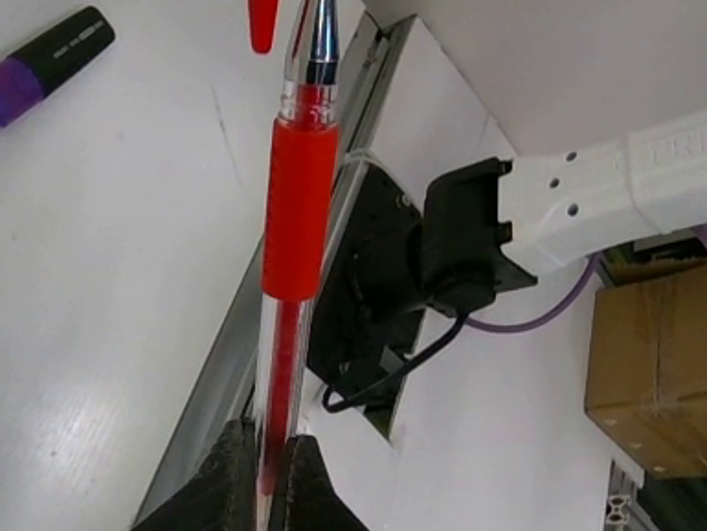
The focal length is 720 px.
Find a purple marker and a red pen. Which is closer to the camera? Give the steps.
Purple marker: pixel (30, 76), depth ≈ 38.3 cm
Red pen: pixel (307, 122), depth ≈ 10.9 cm
Compare the depths: 10.9 < 38.3
Closer to the camera: red pen
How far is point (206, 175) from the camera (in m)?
0.484
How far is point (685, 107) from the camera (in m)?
0.675
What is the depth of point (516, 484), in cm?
70.6
